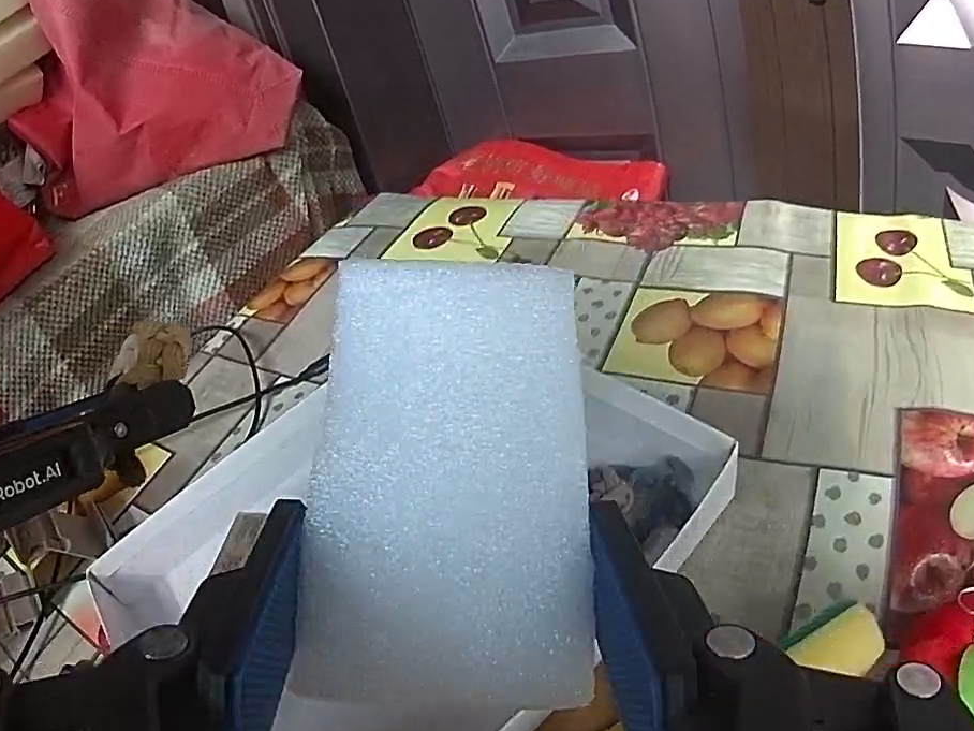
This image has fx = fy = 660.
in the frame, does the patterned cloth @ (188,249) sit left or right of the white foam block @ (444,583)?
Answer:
left
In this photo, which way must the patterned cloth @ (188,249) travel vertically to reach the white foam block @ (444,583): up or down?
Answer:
down
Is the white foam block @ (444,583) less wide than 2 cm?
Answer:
no
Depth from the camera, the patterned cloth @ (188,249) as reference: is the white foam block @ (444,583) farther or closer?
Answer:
closer
